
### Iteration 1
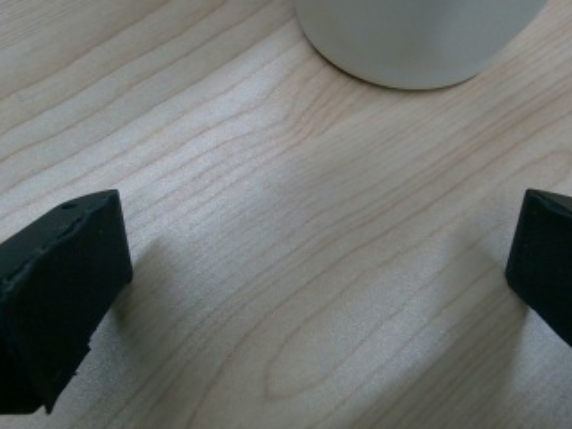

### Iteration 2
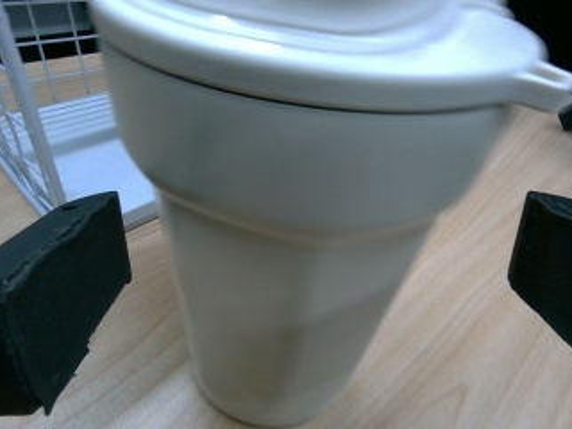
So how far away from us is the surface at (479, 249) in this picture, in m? Approx. 0.242 metres
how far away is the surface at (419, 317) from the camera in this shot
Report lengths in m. Approx. 0.196 metres
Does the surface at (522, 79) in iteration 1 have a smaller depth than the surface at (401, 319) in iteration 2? Yes
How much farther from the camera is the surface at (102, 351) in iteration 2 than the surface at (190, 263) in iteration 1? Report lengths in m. 0.065 metres
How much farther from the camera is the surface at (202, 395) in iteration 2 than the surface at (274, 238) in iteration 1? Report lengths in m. 0.054 metres
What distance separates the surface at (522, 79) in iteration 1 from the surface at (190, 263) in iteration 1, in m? Approx. 0.115 metres
